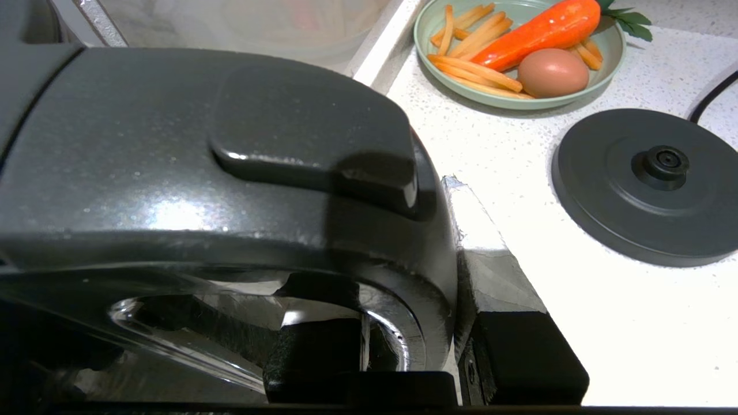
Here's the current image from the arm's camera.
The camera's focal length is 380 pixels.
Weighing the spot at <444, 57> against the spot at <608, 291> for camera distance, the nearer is the spot at <608, 291>.
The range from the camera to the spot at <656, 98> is 341 millimeters.
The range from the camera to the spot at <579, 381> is 65 millimeters.
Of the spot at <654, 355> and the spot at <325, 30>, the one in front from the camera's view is the spot at <654, 355>.
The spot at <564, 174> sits 290 millimeters from the camera.
